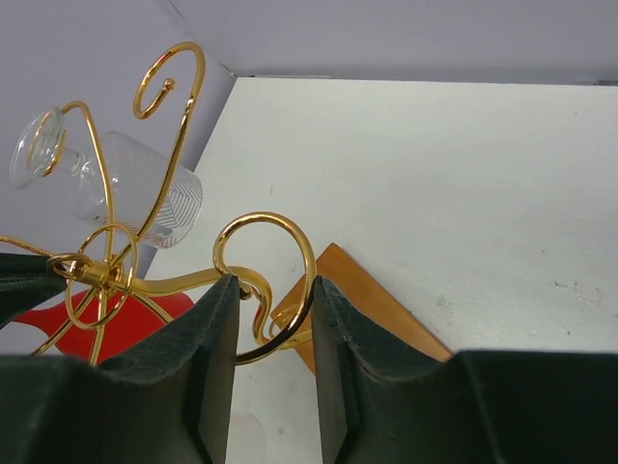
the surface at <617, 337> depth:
0.354 meters.
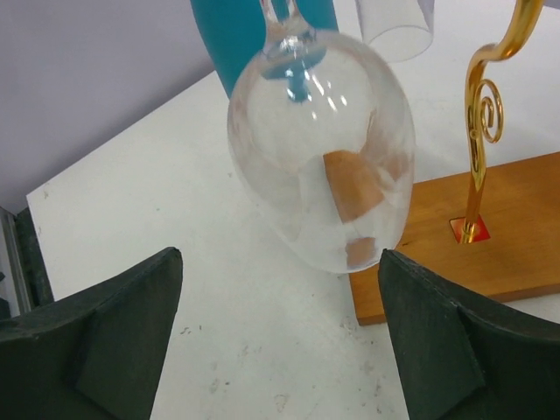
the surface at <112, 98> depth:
0.575 meters.
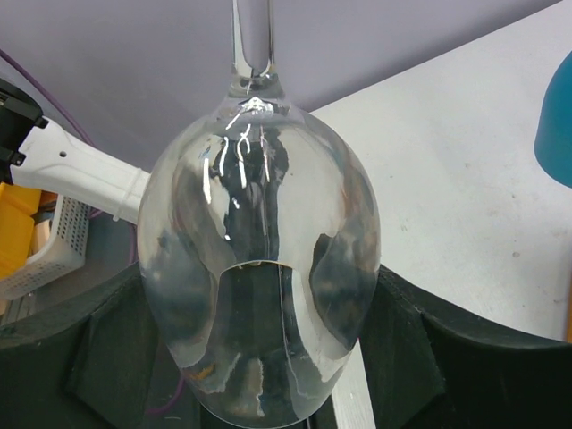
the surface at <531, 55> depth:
0.571 meters.
